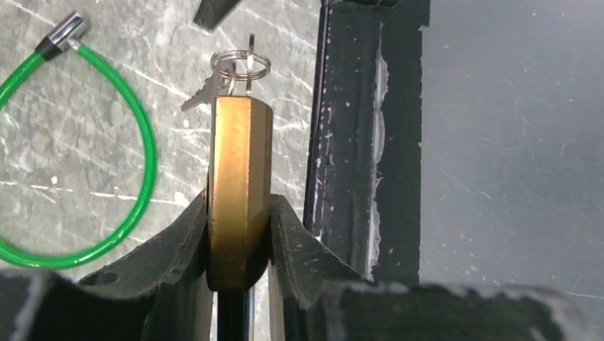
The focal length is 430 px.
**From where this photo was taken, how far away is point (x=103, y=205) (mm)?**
Point (x=103, y=205) sits 412 mm from the camera.

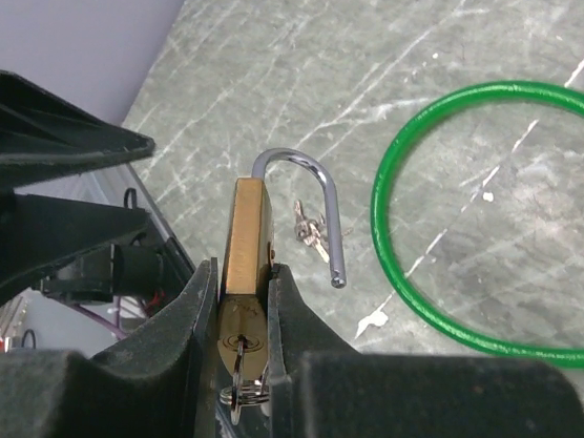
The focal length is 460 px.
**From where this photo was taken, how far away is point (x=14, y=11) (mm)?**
Point (x=14, y=11) sits 557 mm from the camera.

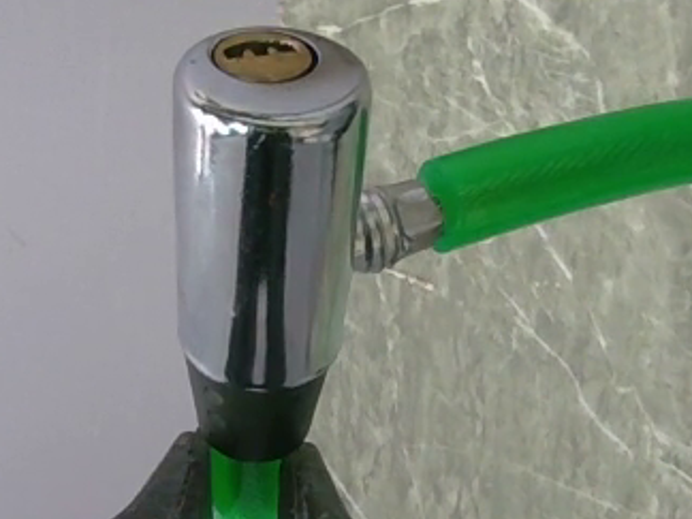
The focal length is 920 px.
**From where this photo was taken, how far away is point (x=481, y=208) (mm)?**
Point (x=481, y=208) sits 125 mm from the camera.

